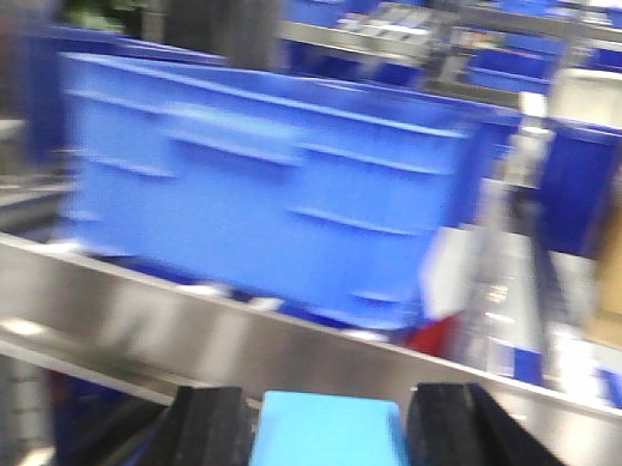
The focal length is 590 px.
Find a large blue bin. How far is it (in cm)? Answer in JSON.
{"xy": [309, 200], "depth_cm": 46.0}
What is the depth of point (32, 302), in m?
0.441
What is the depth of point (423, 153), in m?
0.427
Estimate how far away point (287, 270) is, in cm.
48.3
